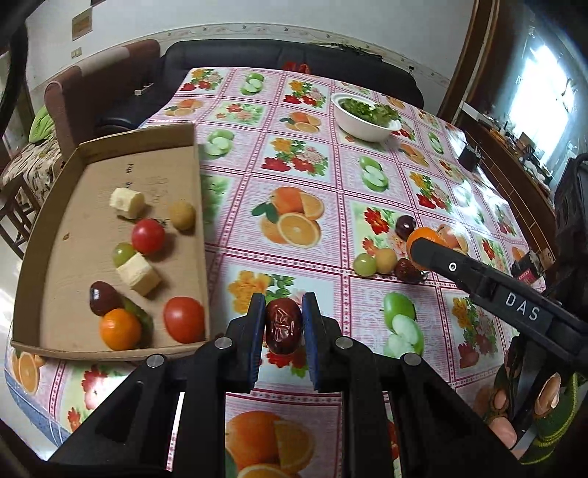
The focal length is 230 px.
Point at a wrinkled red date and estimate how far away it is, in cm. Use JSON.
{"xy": [283, 325], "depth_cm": 10.7}
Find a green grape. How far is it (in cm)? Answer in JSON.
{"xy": [365, 265], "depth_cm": 20.7}
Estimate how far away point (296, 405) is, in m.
0.14
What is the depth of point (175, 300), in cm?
14.7
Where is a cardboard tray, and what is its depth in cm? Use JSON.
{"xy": [196, 207], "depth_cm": 19.9}
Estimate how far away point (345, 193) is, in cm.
29.1
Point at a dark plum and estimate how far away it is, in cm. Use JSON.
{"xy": [405, 225], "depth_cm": 24.4}
